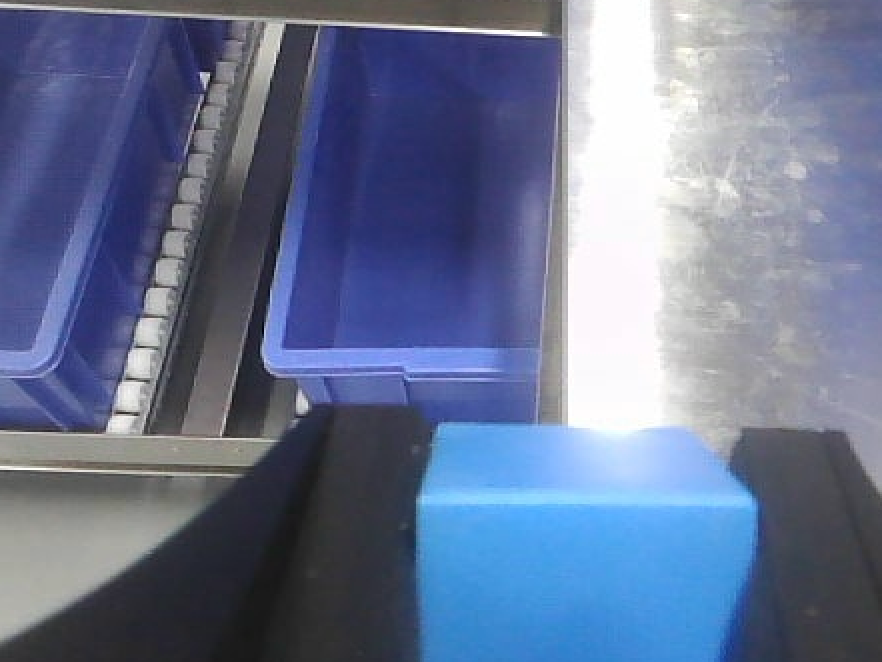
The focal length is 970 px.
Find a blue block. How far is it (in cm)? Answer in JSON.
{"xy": [585, 557], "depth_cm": 9.2}
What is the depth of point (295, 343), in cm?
83.3
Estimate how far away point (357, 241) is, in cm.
105.9
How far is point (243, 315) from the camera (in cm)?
106.5
